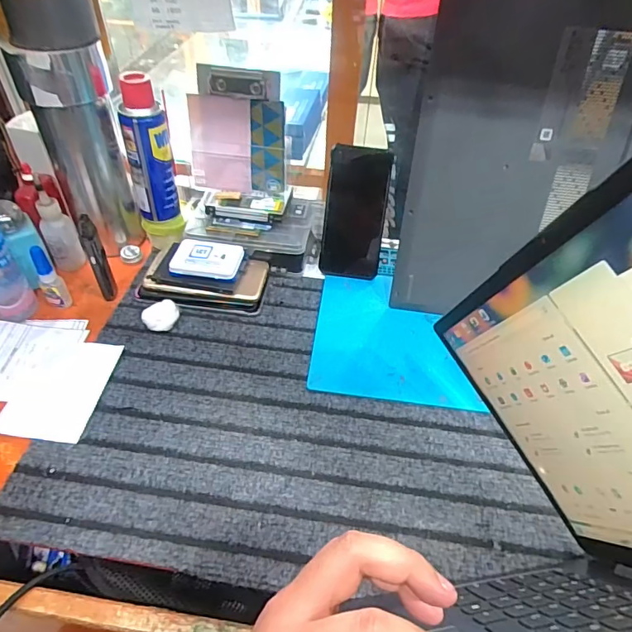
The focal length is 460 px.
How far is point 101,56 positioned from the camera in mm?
503

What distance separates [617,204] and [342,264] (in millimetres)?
409

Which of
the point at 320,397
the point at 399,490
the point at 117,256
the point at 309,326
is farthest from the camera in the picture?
the point at 117,256

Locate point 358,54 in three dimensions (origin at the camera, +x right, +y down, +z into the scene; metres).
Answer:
(0.048, -0.298, 0.524)

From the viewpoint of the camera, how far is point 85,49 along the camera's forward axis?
1.591 ft

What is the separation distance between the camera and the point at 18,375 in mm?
491

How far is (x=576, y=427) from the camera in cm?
31.3

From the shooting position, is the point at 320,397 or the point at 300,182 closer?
the point at 320,397

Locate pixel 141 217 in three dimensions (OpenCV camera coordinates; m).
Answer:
(-0.237, -0.134, 0.629)

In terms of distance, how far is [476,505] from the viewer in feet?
1.351

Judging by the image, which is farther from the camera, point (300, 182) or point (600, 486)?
point (300, 182)

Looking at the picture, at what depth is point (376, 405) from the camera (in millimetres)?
479

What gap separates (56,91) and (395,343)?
1.496 ft

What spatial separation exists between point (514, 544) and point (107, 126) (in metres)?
0.605

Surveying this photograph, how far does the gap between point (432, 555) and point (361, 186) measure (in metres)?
0.414

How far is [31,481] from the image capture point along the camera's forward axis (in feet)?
1.337

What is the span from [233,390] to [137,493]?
0.132 m

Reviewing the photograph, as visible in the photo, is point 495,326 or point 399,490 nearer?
point 495,326

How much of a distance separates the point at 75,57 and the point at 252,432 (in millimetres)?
427

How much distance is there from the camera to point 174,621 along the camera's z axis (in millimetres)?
345

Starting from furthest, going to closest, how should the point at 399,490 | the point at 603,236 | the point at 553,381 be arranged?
the point at 399,490, the point at 553,381, the point at 603,236

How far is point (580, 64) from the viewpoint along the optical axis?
438 millimetres

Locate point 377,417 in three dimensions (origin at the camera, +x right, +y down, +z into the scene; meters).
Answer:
(0.063, 0.103, 0.470)
